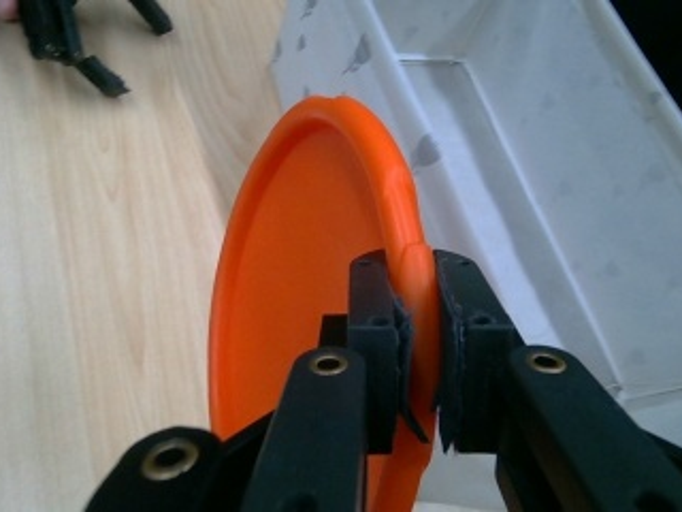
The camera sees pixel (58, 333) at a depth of 34.8cm.
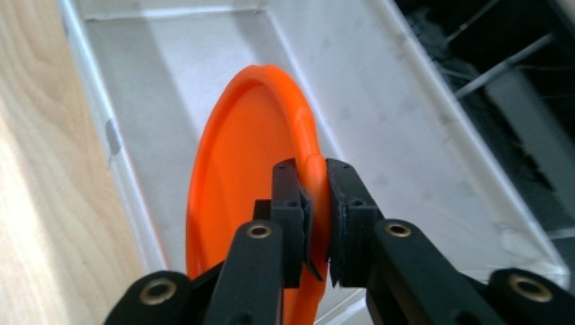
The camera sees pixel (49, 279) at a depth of 27.0cm.
